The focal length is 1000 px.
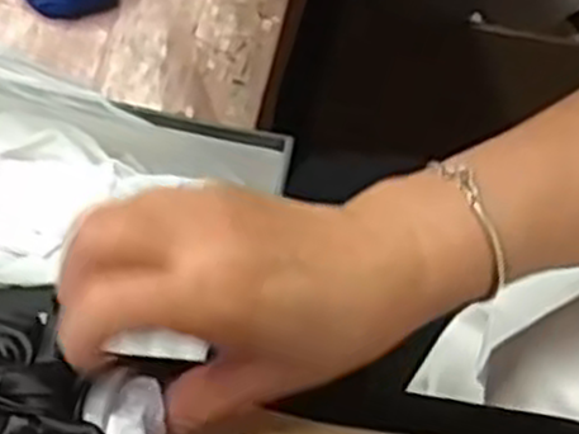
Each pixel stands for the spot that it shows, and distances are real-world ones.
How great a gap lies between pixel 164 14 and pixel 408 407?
32.1 centimetres

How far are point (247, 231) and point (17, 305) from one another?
186 millimetres

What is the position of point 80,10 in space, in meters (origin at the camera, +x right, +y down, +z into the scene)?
(-0.127, -0.124, 0.613)

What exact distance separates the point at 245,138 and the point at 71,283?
7.78 inches

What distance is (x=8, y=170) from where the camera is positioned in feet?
1.763

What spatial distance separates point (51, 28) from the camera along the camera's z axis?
2.012ft

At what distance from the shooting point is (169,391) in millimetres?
362

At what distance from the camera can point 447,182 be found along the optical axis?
0.386m

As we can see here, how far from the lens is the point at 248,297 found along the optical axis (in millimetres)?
328

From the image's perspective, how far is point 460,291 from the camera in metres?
0.372

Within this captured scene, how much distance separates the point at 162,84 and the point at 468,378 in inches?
9.87

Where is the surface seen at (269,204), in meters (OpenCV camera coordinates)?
(-0.008, -0.004, 0.365)

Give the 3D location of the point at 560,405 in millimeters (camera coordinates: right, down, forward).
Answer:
(106, 75, 404)

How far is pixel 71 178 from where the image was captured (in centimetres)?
51.6

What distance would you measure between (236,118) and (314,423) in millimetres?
256

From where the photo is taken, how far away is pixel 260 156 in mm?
523

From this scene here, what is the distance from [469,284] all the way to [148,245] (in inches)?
4.84

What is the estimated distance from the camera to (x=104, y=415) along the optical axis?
34.3cm
